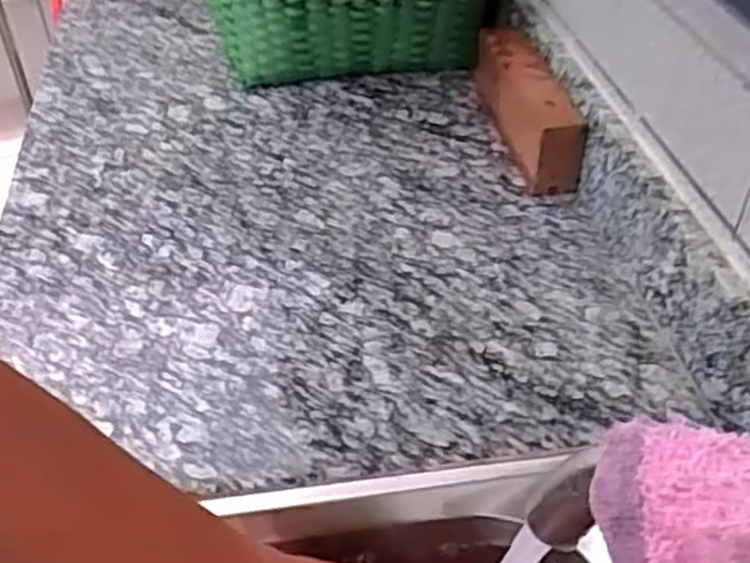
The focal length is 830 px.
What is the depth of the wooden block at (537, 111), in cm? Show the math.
Edge pixels: (484, 28), (573, 190)
Physical size ≈ 20.6 cm
Size in the image = √((573 − 484)² + (190 − 28)²) = 185 px
Distance = focal length × physical size / size in the image = 830 × 20.6 / 185 = 92.4 cm
